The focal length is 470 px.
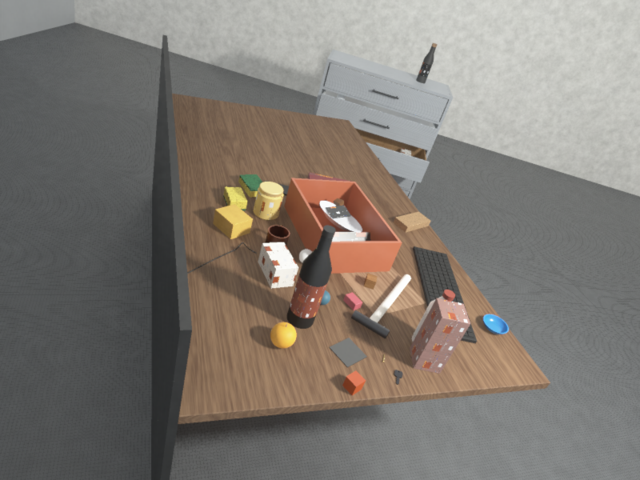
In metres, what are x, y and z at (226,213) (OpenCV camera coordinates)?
(-0.297, -0.085, 1.490)

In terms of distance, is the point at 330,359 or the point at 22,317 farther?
the point at 22,317

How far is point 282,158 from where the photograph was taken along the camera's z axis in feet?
6.745

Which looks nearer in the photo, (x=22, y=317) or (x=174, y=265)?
(x=174, y=265)

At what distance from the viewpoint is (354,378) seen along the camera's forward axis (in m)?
1.106

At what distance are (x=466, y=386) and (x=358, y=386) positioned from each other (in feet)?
1.060

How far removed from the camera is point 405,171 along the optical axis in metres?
2.847

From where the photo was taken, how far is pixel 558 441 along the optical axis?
194.4 centimetres

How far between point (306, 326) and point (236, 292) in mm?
217

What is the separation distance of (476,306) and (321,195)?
26.36 inches

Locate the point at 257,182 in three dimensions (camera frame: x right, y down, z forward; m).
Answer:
(-0.236, -0.218, 1.756)

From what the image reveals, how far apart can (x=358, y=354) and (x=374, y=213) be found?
1.892ft

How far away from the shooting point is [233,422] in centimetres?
163.5

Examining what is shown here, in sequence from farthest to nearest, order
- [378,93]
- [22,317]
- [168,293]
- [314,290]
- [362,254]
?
[378,93] → [22,317] → [362,254] → [314,290] → [168,293]

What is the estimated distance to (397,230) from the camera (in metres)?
1.802

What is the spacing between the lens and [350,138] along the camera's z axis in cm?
245.3

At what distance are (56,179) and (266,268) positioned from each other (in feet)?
5.768

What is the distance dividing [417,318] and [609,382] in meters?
1.564

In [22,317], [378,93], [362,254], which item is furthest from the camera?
[378,93]

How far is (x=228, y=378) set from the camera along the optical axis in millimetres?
1058

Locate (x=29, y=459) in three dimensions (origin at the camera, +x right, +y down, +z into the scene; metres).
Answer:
(-0.852, 0.643, 1.370)

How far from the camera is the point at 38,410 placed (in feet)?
4.894

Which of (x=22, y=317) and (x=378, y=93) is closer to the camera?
(x=22, y=317)
